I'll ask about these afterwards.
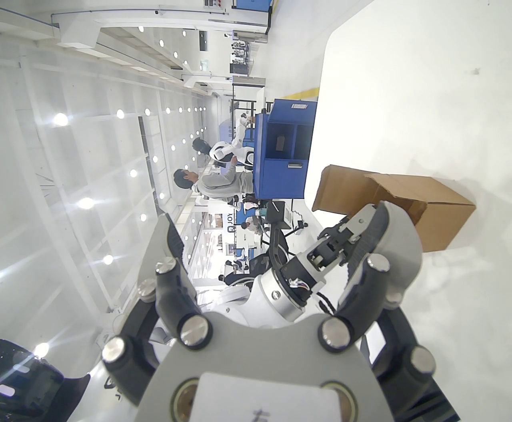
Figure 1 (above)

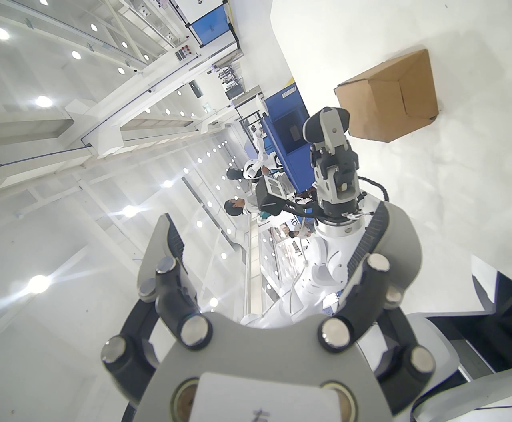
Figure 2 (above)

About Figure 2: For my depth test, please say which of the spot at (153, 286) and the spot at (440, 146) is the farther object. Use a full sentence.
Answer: Of the spot at (153, 286) and the spot at (440, 146), the one with the larger depth is the spot at (440, 146).
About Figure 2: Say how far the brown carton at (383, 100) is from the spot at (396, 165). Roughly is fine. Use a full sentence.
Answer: The direct distance between the brown carton at (383, 100) and the spot at (396, 165) works out to 194 millimetres.
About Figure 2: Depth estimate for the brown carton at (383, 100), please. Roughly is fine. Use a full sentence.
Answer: The estimated depth of the brown carton at (383, 100) from the camera is 225 millimetres.
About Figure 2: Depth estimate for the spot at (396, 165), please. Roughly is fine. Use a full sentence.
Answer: The camera is separated from the spot at (396, 165) by 372 millimetres.
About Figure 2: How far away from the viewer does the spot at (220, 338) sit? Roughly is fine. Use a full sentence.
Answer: In camera coordinates, the spot at (220, 338) has a depth of 57 millimetres.
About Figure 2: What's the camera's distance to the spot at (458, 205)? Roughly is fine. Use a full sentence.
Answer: The spot at (458, 205) has a depth from the camera of 271 millimetres.
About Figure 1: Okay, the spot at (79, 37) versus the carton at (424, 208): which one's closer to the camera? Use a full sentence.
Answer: Looking at the spot at (79, 37) and the carton at (424, 208), the camera sits closer to the carton at (424, 208).
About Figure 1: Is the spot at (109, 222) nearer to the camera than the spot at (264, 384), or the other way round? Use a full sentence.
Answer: In the comparison between the spot at (264, 384) and the spot at (109, 222), the closer to the camera is the spot at (264, 384).
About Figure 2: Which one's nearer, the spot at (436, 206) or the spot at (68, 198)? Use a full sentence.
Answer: Weighing the spot at (436, 206) against the spot at (68, 198) for camera distance, the nearer is the spot at (436, 206).
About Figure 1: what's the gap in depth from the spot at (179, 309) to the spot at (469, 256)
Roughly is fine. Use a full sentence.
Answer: Seen from the camera, the spot at (469, 256) lies further off than the spot at (179, 309) by about 160 millimetres.
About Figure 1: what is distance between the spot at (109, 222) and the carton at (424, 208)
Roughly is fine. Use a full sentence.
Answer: The distance from the spot at (109, 222) to the carton at (424, 208) is 5256 millimetres.
